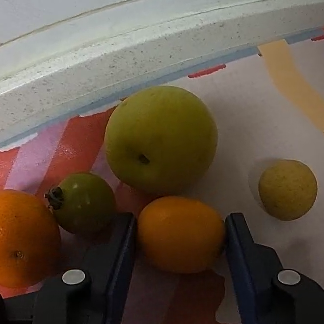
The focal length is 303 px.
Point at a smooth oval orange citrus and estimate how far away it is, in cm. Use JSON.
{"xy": [180, 234], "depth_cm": 10.2}
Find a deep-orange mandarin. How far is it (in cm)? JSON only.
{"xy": [13, 238], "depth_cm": 9.6}
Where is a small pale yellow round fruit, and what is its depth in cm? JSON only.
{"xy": [287, 189], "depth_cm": 12.0}
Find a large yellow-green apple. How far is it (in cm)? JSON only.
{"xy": [161, 139], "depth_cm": 11.4}
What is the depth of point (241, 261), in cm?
8.7
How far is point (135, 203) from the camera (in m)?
0.139
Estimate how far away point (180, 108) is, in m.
0.119
